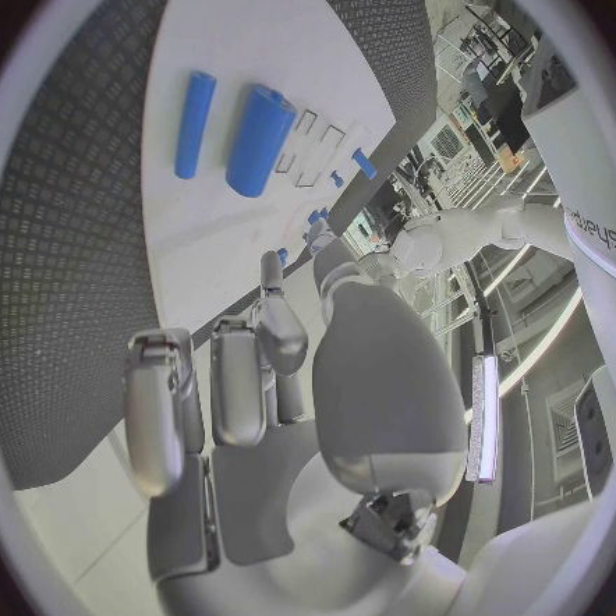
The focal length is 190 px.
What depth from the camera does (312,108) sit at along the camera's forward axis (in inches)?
5.30

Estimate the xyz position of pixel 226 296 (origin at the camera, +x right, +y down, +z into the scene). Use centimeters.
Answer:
(-15.0, -1.8, 32.7)

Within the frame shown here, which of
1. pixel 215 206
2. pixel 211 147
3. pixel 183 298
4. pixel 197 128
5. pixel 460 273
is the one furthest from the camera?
pixel 460 273

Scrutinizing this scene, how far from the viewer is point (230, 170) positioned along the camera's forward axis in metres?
0.12

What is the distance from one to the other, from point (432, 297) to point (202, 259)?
323.9 centimetres

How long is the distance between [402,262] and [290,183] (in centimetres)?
28.2

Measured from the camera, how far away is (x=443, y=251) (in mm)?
340

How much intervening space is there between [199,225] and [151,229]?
0.05m

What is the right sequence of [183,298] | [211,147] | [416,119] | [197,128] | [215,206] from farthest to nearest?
[416,119]
[183,298]
[215,206]
[211,147]
[197,128]

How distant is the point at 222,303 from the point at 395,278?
368 mm

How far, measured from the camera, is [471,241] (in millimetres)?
318

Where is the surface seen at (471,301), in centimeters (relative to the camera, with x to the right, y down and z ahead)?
(117.6, -4.0, 104.9)

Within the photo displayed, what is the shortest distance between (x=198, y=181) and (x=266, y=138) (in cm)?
5.8

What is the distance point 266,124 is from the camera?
9.2 centimetres

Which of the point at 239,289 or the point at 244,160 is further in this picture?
the point at 239,289

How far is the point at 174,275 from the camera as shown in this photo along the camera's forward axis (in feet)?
0.55

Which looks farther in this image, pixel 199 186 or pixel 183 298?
pixel 183 298

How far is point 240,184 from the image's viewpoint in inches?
4.72

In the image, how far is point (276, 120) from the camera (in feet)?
0.30

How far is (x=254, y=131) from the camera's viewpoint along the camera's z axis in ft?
0.31

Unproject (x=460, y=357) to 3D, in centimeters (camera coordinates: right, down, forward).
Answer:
(222.8, 57.0, 217.5)

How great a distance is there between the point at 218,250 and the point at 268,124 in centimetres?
14.1
